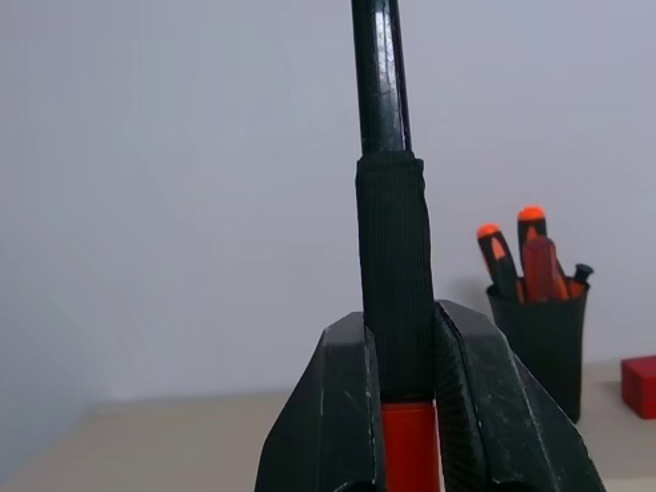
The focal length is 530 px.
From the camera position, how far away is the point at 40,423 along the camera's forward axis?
2.089 ft

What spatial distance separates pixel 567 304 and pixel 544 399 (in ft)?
1.250

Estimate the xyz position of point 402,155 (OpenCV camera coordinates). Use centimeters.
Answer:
(1.4, -1.7, 10.1)

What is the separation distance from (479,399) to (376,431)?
0.046 ft

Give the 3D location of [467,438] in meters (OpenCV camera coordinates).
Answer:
(0.017, 0.024, 0.064)

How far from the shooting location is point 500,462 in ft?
0.190

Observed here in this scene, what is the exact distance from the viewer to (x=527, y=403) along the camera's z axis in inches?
2.60

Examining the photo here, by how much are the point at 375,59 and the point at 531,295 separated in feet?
1.172

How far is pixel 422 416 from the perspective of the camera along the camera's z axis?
0.094 meters

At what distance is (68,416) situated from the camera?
630 millimetres

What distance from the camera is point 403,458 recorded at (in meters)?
0.093

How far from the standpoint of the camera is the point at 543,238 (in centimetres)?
41.3

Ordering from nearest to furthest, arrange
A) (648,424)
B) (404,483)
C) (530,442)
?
(530,442) → (404,483) → (648,424)

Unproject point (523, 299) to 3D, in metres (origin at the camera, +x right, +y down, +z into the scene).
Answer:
(0.160, 0.044, 0.422)

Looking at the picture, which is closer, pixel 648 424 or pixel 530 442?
pixel 530 442

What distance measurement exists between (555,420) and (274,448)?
1.40 inches

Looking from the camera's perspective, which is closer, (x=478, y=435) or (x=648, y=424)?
(x=478, y=435)

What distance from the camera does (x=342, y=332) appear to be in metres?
0.094

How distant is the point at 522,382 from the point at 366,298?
36 mm

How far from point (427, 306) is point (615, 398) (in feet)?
1.519

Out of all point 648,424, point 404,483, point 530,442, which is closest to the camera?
point 530,442

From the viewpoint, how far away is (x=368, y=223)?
0.328 feet

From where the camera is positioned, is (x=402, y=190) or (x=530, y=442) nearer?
(x=530, y=442)
